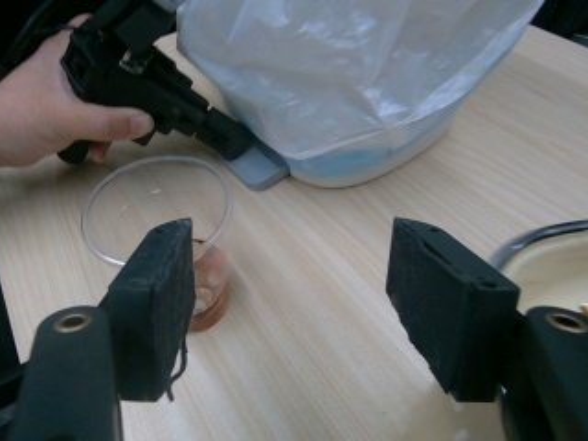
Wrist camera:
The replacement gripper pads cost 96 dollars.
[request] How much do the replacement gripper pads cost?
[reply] The replacement gripper pads cost 96 dollars.
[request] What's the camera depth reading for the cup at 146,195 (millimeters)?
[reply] approx. 311 mm
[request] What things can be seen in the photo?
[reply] There is a clear cup with some reddish-brown contents, a container covered by a translucent plastic bag, part of a rimmed round container, a hand holding a black device, and black gripper jaws.
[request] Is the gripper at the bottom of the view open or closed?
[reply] The gripper is open, with a wide gap between its two jaws.
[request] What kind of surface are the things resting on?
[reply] They are on a light-coloured tabletop with a wood-grain look.
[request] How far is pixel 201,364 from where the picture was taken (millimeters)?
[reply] approx. 229 mm
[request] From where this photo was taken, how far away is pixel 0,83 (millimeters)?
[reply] approx. 247 mm
